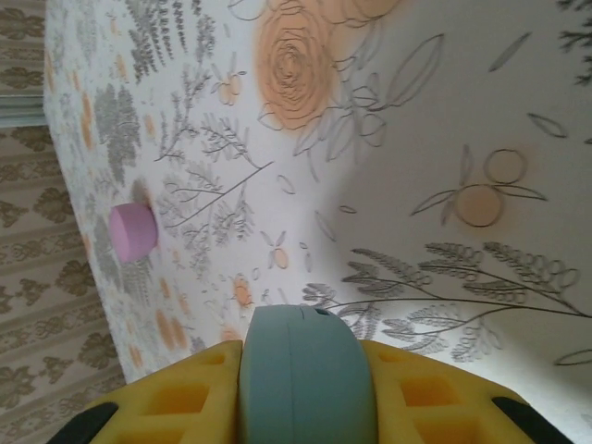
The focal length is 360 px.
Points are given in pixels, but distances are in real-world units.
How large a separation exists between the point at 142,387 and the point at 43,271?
28.23 inches

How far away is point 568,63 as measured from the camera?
67 mm

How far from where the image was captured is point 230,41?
0.148m

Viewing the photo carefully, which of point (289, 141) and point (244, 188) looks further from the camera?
point (244, 188)

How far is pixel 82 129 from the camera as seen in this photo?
1.359 feet

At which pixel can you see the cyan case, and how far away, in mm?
[300,369], 73 mm

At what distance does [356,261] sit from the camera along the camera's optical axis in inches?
4.82

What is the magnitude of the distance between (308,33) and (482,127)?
0.064 meters

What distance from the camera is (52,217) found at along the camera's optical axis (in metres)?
0.665

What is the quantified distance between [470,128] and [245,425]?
0.261ft

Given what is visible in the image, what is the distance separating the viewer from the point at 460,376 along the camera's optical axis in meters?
0.071

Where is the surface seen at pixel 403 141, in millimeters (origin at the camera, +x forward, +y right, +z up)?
(98, 29, 22)

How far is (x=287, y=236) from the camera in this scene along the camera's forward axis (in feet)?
0.492

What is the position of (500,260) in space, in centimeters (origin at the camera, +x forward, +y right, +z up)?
(8.5, 4.8, -0.9)

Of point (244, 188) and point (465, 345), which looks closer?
point (465, 345)

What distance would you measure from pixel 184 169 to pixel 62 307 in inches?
23.43

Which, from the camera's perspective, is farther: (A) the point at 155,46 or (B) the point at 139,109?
(B) the point at 139,109

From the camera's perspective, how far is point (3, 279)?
1.995 ft
